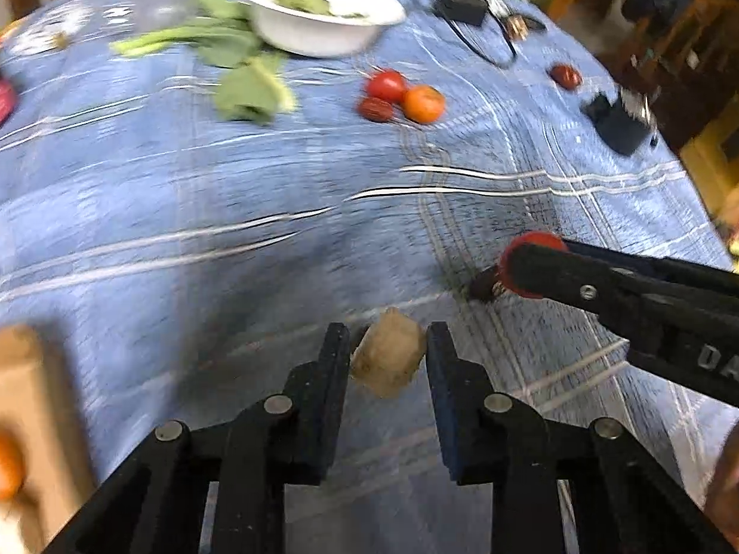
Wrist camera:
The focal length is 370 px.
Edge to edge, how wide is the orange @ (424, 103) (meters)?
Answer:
0.032
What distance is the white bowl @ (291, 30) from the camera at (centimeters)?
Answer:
25.4
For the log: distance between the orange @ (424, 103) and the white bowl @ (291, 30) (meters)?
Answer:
0.123
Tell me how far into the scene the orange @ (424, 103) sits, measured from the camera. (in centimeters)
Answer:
27.0
